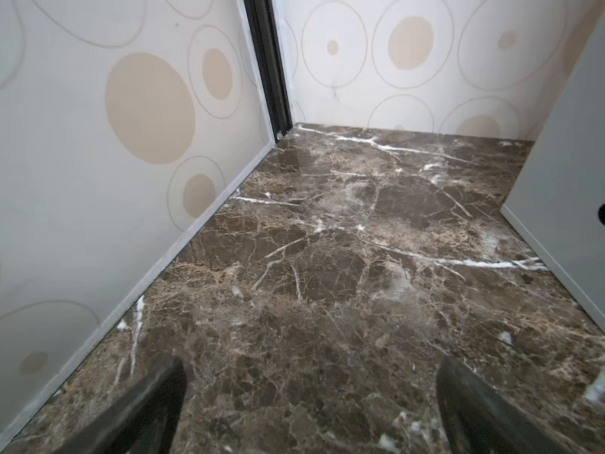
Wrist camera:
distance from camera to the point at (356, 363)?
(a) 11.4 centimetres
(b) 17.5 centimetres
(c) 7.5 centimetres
(b) 17.5 centimetres

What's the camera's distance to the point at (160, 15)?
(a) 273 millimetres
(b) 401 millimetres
(a) 273 millimetres

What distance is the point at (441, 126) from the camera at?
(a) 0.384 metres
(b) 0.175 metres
(a) 0.384 metres

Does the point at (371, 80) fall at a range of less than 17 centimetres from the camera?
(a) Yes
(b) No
(b) No

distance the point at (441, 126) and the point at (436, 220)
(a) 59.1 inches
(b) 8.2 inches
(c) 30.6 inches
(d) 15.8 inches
(b) 8.2 inches

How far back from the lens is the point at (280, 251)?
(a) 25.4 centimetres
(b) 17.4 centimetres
(a) 25.4 centimetres

